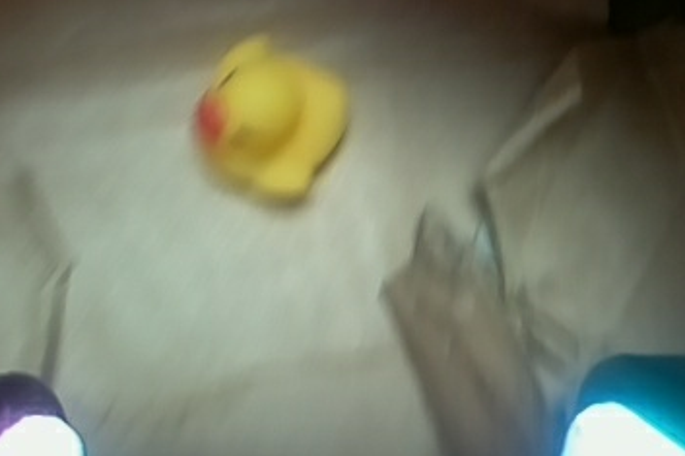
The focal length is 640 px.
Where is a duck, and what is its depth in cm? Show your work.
Location: (272, 111)
Endpoints: (210, 87), (331, 157)
Apparent size = sqrt((331 - 210)^2 + (157 - 87)^2) = 140 px
Actual size: about 3.1 cm
Depth = focal length * actual size / apparent size = 640 * 3.1 / 140 = 14.2 cm
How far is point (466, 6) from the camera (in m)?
0.156
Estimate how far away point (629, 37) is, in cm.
15.4
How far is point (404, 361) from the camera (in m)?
0.138
